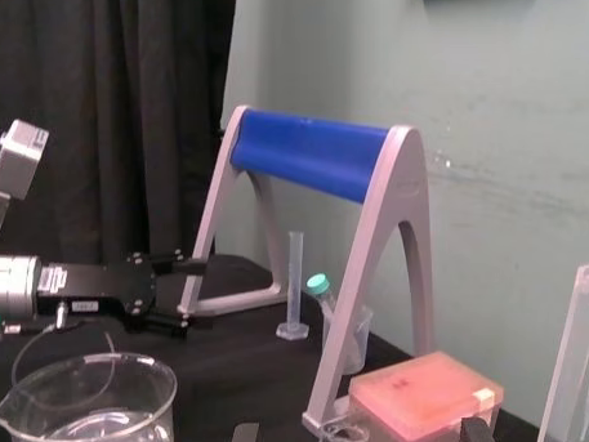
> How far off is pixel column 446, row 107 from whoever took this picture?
Roughly 85.6cm from the viewpoint.
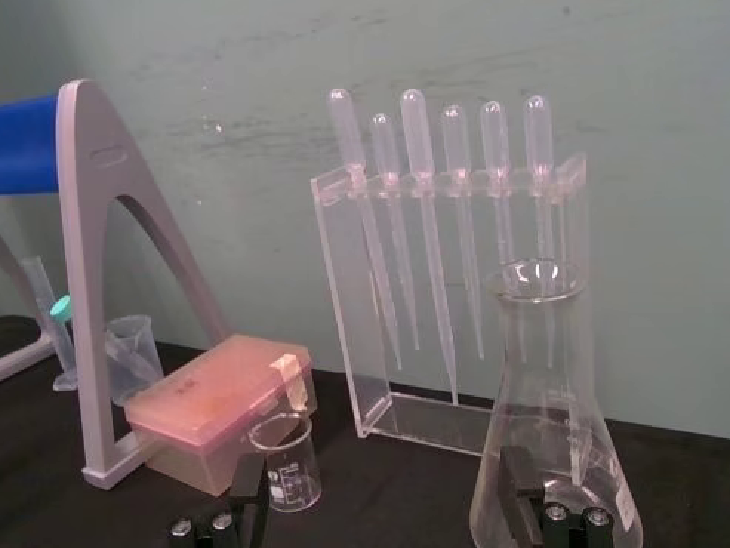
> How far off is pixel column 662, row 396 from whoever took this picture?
Roughly 63.1cm from the viewpoint.
